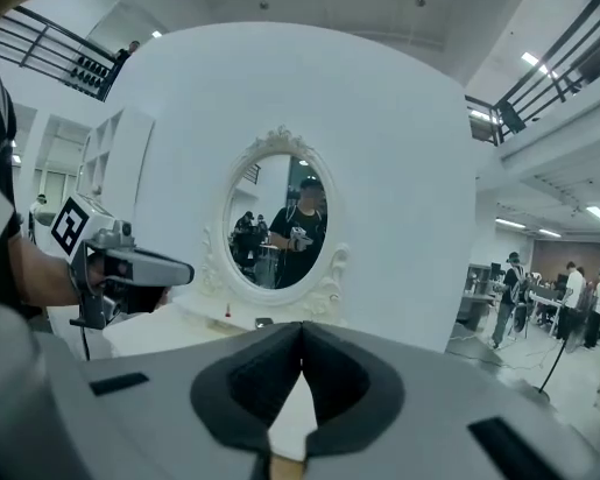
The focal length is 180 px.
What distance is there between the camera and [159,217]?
86.6cm

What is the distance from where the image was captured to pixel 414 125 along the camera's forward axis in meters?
0.546

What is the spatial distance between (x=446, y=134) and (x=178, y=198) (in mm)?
1294

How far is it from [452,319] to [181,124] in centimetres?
170.1

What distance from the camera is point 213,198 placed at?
2.448 ft

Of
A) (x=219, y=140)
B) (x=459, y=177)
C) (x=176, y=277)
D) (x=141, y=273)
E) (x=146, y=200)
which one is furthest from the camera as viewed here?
(x=146, y=200)

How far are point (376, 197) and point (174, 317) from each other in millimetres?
994

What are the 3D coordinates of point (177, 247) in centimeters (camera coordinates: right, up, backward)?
(-64.7, -4.2, -82.3)

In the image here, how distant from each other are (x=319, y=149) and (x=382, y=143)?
0.793ft

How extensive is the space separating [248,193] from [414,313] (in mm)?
835

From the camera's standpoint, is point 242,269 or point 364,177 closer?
point 364,177

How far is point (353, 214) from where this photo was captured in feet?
2.003

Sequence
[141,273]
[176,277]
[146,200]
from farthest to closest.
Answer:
1. [146,200]
2. [176,277]
3. [141,273]

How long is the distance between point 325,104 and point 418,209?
0.556 meters

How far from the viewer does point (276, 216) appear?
2.304 feet

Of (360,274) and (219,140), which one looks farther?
(219,140)

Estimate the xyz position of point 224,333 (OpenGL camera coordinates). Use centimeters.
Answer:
(-31.2, -38.8, -64.6)

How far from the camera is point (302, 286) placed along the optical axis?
0.654 meters

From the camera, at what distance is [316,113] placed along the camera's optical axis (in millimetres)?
618

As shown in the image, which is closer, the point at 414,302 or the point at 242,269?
the point at 414,302

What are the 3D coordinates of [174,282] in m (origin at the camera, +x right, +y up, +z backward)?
(-0.145, -0.049, -0.175)

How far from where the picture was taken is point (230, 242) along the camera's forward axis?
0.759 meters

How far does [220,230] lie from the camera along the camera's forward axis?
74.3 centimetres
